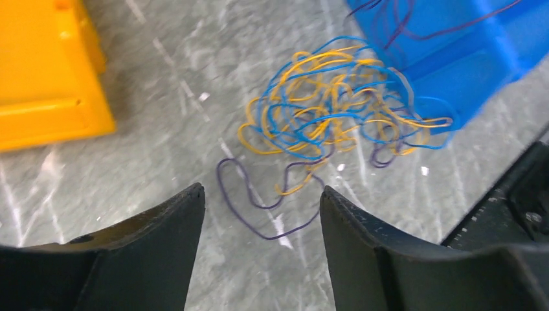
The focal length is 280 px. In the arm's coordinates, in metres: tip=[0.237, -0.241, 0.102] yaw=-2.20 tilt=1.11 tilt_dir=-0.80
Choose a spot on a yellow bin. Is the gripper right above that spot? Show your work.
Yellow bin: at (54, 107)
Where the gripper would land: (230, 197)
Error right in the picture ~ -0.114 m
Error up in the picture ~ 0.047 m
Picture right, in the arm's axes = (cos(yaw), sin(yaw)) = (cos(-2.20), sin(-2.20)) = (-0.589, -0.808)
Picture up, in the arm's axes = (-sin(yaw), cos(yaw)) = (0.808, -0.589)
Move = error right * picture right + error up * picture up = -0.114 * (-0.589, -0.808) + 0.047 * (0.808, -0.589) = (0.105, 0.064) m
Target = tip + move = (0.237, -0.241) + (0.105, 0.064) = (0.342, -0.177) m
Distance to move = sqrt(0.105**2 + 0.064**2) = 0.123 m
Lined up (within 0.02 m)? 0.123 >= 0.02, so no
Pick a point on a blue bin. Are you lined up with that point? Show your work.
Blue bin: at (460, 65)
Where the gripper would land: (230, 197)
Error right in the picture ~ 0.167 m
Error up in the picture ~ 0.107 m
Picture right, in the arm's axes = (cos(yaw), sin(yaw)) = (cos(-2.20), sin(-2.20)) = (-0.589, -0.808)
Picture up, in the arm's axes = (-sin(yaw), cos(yaw)) = (0.808, -0.589)
Move = error right * picture right + error up * picture up = 0.167 * (-0.589, -0.808) + 0.107 * (0.808, -0.589) = (-0.012, -0.198) m
Target = tip + move = (0.237, -0.241) + (-0.012, -0.198) = (0.225, -0.439) m
Distance to move = sqrt((-0.012)**2 + (-0.198)**2) = 0.198 m
Lined up (within 0.02 m)? 0.198 >= 0.02, so no
